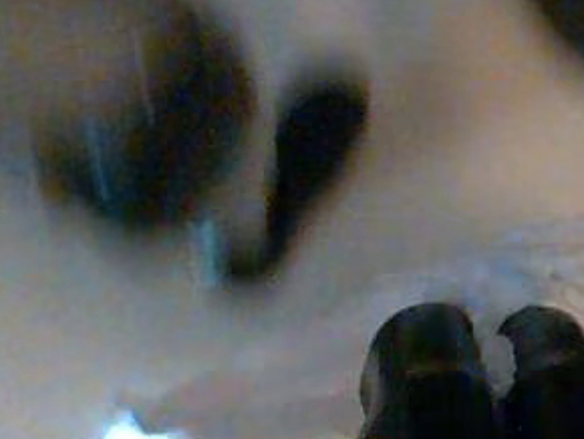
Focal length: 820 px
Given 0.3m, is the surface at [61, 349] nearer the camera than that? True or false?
False
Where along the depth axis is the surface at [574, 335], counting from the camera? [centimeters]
It's 8.5cm away.
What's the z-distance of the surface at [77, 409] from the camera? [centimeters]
Roughly 70.0cm from the viewpoint.
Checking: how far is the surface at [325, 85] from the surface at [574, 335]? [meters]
Close to 0.572m.
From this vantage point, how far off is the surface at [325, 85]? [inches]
It's about 25.4in away.
